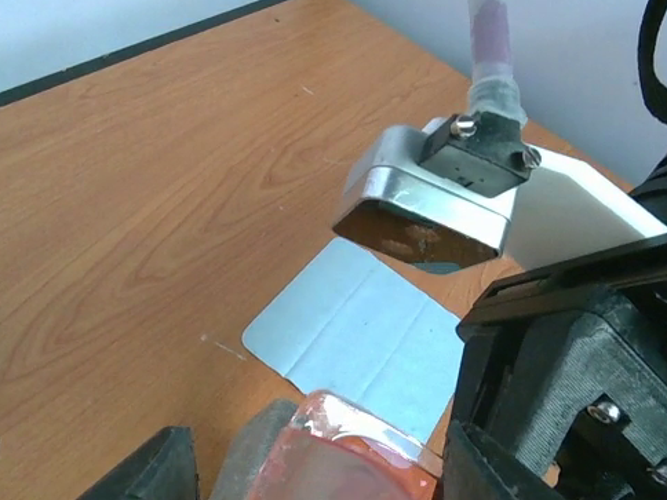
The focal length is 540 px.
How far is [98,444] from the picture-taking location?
0.947ft

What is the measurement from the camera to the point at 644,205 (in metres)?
0.171

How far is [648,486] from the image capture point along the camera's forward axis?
0.438ft

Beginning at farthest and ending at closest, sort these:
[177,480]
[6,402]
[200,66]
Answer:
[200,66], [6,402], [177,480]

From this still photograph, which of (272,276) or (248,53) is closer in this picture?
(272,276)

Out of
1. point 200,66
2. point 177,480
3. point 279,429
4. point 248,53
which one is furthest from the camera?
point 248,53

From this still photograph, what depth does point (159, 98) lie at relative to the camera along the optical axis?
481mm

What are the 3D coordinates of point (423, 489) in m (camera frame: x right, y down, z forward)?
(0.022, 0.058, 0.129)

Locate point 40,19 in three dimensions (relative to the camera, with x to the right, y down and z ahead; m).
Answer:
(-0.245, -0.193, 0.441)

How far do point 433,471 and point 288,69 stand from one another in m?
0.508

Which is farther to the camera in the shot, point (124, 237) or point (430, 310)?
point (430, 310)

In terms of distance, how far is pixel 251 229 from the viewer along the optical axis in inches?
16.52

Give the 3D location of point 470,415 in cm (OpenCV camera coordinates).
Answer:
(3.8, 4.6, 14.9)

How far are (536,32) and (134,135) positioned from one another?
48.7cm

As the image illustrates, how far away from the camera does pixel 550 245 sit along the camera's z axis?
161mm

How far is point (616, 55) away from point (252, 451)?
0.605 m

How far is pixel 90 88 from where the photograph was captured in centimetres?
46.1

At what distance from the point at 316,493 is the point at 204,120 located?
1.380 feet

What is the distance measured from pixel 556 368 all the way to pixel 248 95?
454 millimetres

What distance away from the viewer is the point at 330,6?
68.8 centimetres

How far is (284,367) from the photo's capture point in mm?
354

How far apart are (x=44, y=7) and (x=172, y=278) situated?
264mm

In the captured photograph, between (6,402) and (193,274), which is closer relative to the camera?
(6,402)
